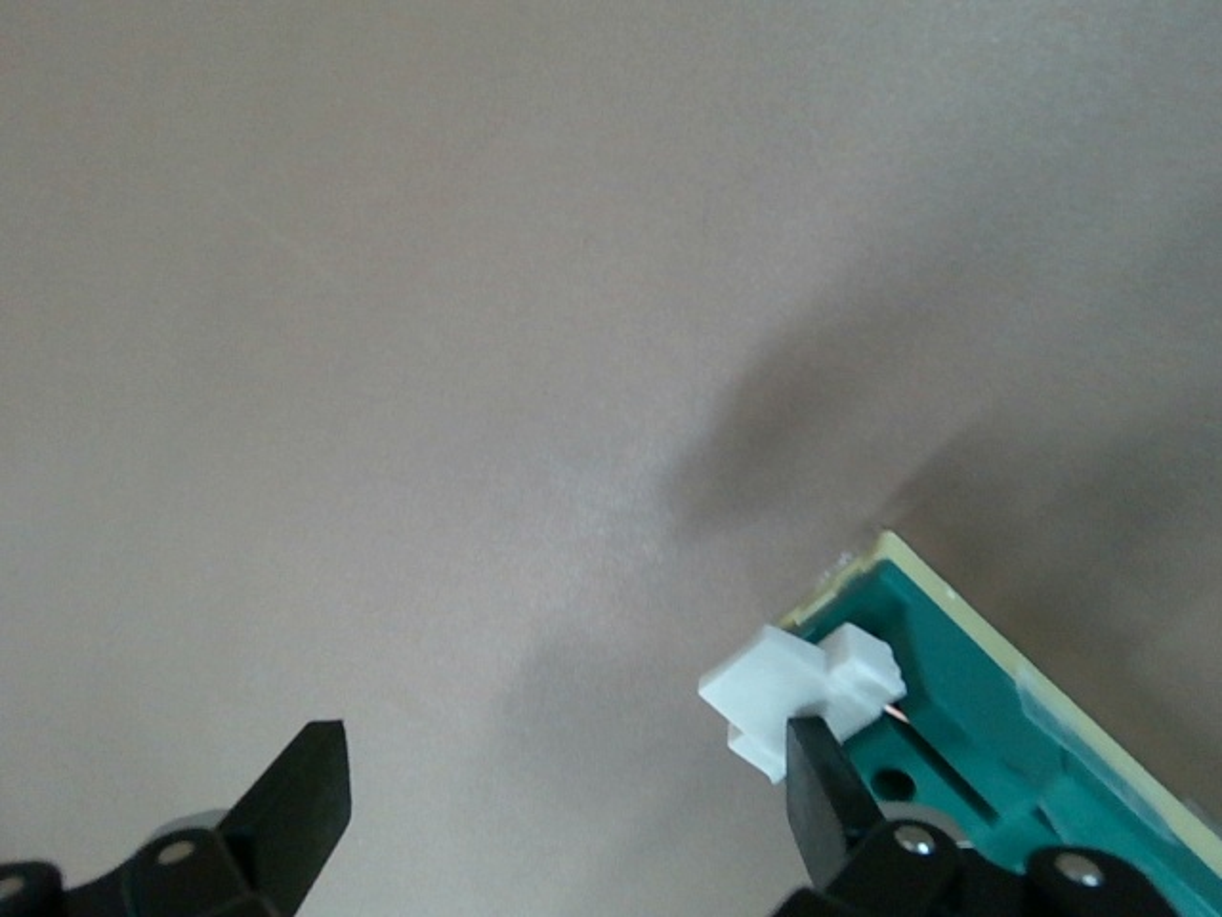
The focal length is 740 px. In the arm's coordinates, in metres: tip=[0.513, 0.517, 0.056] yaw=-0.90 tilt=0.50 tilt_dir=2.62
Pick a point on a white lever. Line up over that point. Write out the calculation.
White lever: at (793, 694)
Spot straight below the gripper: (665, 617)
Gap right in the image: about 0.046 m
Gap up in the image: about 0.017 m (measured in the arm's xy plane; from this camera angle, the point appears below the landing spot)
Image right, in the arm's axes = (cos(yaw), sin(yaw)) = (cos(-0.90), sin(-0.90)) = (0.622, -0.783)
Image up, in the arm's axes = (-sin(yaw), cos(yaw)) = (0.783, 0.622)
Move = gap right * image right + gap up * image up = 0.046 * (0.622, -0.783) + 0.017 * (0.783, 0.622) = (0.042, -0.025) m
New position = tip + move = (0.513, 0.517) + (0.042, -0.025) = (0.555, 0.492) m
Distance to move = sqrt(0.042^2 + (-0.025)^2) = 0.049 m
Lined up to begin with (within 0.02 m)? 0.049 >= 0.02, so no
